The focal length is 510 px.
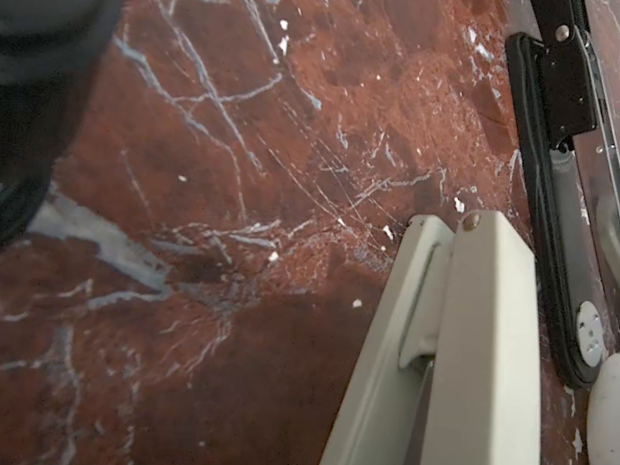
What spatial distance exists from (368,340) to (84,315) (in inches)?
2.90

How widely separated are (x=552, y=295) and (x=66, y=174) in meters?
0.197

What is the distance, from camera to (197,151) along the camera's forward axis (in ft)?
0.414

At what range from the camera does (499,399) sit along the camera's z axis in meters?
0.103

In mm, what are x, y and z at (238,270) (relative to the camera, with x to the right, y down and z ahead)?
(-16, 9, 128)

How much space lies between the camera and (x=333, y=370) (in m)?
0.142

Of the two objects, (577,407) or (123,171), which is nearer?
(123,171)

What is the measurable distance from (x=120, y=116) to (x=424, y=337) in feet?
0.306

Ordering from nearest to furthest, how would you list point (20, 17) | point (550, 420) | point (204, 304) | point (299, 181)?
point (20, 17), point (204, 304), point (299, 181), point (550, 420)

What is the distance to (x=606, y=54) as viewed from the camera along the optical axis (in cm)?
31.7

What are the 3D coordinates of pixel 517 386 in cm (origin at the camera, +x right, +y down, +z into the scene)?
(4.7, 3.3, 10.9)

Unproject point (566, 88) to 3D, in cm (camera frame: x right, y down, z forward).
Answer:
(11.6, -6.1, 21.7)

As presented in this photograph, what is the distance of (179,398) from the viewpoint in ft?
0.378

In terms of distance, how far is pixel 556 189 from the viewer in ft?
0.749

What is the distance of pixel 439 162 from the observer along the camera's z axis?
0.185 metres

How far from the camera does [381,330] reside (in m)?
0.144

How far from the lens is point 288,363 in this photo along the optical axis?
13.3 cm

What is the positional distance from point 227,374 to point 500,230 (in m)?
0.078

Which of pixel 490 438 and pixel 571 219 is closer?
pixel 490 438

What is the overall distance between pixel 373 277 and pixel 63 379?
8.5 centimetres

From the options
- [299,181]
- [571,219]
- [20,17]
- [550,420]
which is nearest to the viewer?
[20,17]

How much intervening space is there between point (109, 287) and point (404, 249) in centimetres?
8.6
